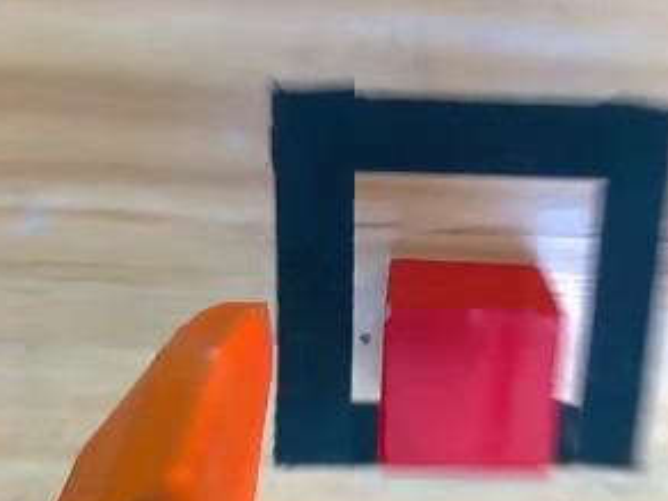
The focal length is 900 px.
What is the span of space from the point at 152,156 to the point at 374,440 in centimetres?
9.5

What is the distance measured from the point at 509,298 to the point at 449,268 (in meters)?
0.02

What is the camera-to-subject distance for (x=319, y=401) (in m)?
0.25

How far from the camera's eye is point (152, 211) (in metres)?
0.23

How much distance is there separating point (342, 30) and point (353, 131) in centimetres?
2.4

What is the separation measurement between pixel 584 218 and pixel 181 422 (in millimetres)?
150

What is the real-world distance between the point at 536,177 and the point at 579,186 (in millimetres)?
12

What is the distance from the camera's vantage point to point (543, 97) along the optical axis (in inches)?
8.64

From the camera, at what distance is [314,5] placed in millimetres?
219

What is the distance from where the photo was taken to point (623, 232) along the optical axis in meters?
0.23

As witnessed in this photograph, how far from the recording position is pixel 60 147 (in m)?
0.23

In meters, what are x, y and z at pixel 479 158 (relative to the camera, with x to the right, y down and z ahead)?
(0.037, -0.023, 0.225)

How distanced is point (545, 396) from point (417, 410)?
0.03m

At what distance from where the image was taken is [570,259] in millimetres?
230

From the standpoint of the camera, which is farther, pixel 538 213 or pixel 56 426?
pixel 56 426

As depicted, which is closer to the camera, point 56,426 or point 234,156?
point 234,156

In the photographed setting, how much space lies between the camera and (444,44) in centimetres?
21.8

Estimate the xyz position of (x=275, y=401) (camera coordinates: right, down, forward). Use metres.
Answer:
(-0.015, 0.041, 0.248)

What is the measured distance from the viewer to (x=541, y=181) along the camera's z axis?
0.23 metres

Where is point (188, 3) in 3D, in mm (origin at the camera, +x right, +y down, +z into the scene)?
(-34, -58, 221)
